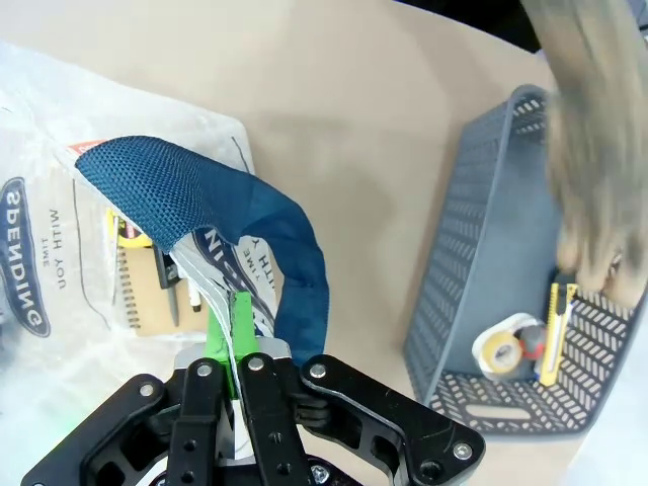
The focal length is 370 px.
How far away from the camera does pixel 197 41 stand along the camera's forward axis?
0.256 metres

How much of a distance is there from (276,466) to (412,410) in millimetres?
39

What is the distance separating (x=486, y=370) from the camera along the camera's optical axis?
339 millimetres

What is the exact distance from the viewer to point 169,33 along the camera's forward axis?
0.252m

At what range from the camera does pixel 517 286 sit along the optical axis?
0.335m

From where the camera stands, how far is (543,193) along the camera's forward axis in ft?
1.064

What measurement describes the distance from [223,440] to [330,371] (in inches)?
1.46

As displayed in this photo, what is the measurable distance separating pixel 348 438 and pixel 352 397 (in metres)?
0.018

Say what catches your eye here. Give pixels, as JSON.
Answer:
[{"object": "shopping bag", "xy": [86, 197]}]

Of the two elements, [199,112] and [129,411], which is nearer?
[129,411]

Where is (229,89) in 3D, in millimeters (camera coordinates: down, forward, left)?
(-129, 268, 80)

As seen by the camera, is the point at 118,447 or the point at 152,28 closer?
the point at 118,447

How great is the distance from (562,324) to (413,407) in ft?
1.031

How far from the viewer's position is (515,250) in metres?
0.334

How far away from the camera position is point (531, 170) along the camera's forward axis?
0.326 metres

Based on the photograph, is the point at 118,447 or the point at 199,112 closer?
the point at 118,447

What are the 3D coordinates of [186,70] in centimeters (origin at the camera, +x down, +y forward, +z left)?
(-14.7, 26.0, 11.6)

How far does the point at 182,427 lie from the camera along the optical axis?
0.258 feet
